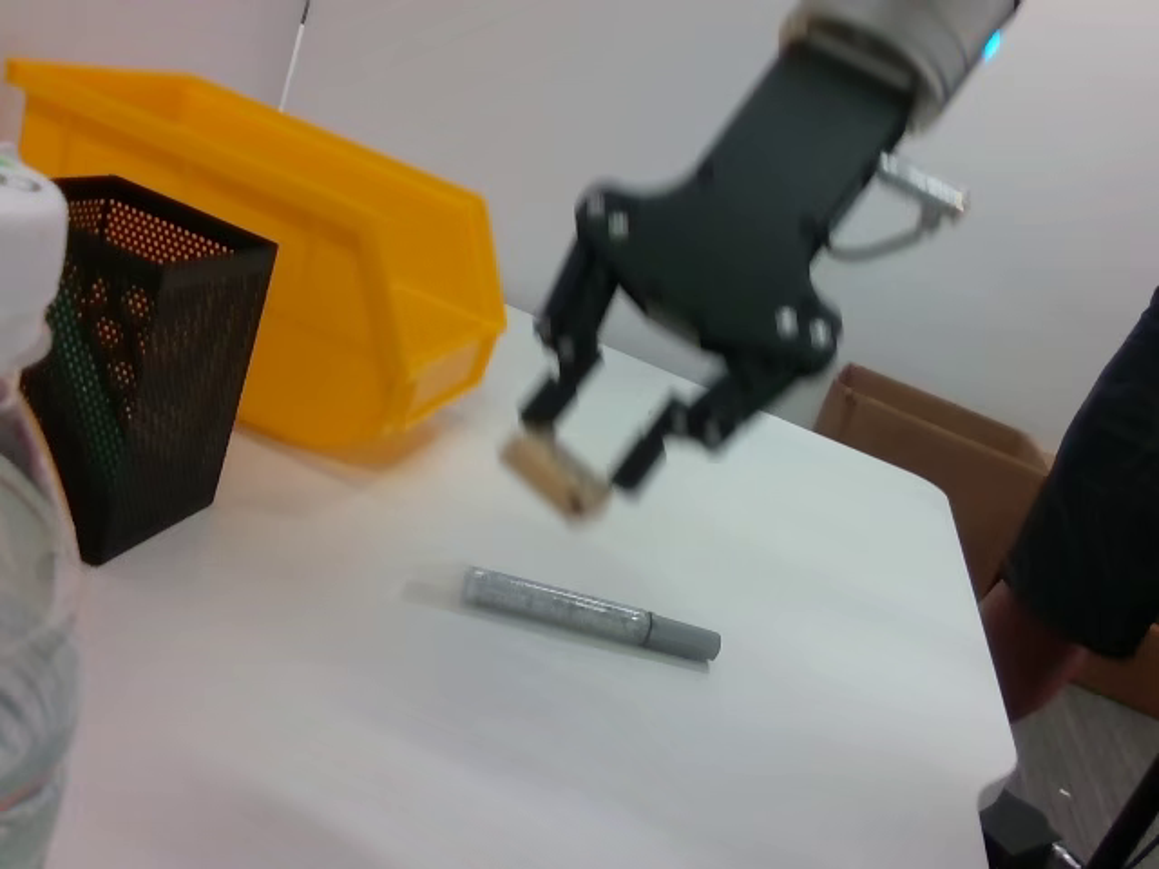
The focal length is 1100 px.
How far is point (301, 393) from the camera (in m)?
0.49
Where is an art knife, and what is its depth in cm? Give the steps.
Position in the image: (591, 612)
Edges: (462, 583), (720, 651)
Size in the image = √((720 - 462)² + (651 - 583)²) = 267 px
True size ≈ 10.8 cm
Distance from the camera = focal length · true size / size in the image = 1100 · 10.8 / 267 = 44.5 cm
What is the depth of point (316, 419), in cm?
49.5
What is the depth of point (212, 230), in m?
0.40
